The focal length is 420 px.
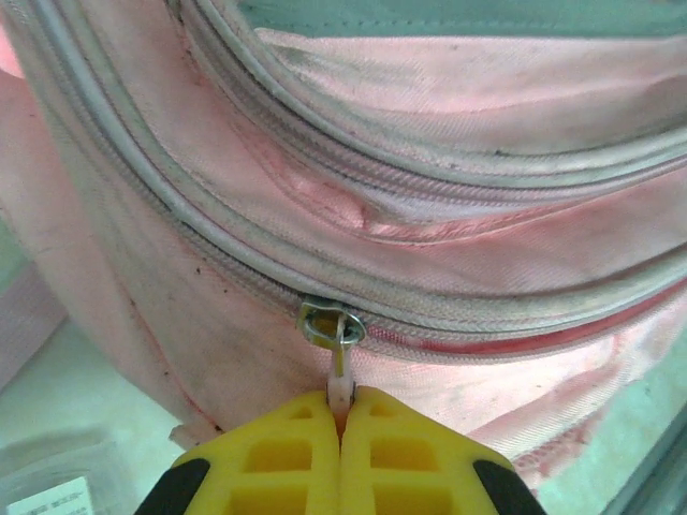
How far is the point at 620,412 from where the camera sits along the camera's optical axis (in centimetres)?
30.2

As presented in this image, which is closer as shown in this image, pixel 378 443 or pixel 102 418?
pixel 378 443

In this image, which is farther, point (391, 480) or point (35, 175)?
point (35, 175)

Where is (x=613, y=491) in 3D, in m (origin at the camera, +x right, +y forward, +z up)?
(0.187, 0.282, -0.156)

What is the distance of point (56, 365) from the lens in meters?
0.174

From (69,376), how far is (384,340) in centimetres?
14.8

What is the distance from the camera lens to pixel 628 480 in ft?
0.952

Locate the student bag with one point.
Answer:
[451,118]

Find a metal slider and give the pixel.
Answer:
(331, 324)

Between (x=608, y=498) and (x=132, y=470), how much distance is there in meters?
0.296

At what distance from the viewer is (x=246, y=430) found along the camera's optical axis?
0.240 feet

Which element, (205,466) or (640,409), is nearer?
(205,466)

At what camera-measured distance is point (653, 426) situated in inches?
12.32

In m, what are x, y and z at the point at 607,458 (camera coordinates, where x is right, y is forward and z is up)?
(0.186, 0.287, -0.136)

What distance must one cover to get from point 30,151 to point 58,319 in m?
0.072

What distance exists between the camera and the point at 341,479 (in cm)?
6.0

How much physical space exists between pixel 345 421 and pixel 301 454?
1.0cm

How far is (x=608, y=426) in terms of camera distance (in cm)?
29.4

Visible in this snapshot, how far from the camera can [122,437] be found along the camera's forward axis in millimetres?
168
